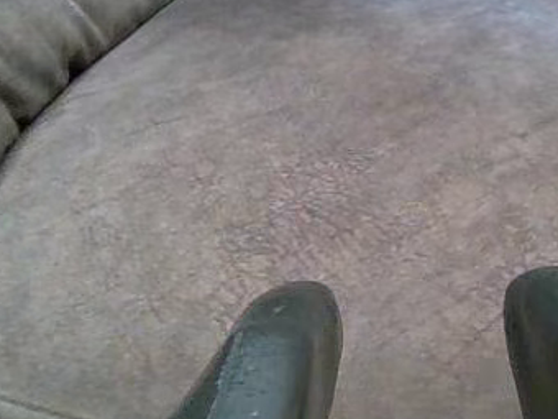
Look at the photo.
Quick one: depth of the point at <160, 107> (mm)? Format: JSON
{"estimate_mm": 306}
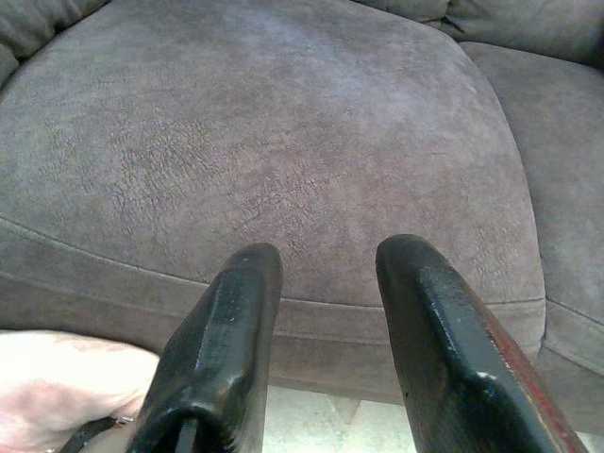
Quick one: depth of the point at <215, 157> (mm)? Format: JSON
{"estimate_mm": 286}
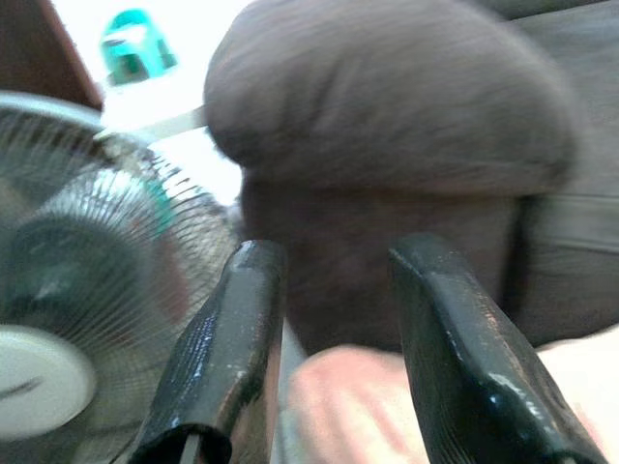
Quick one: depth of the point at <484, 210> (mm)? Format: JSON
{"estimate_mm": 275}
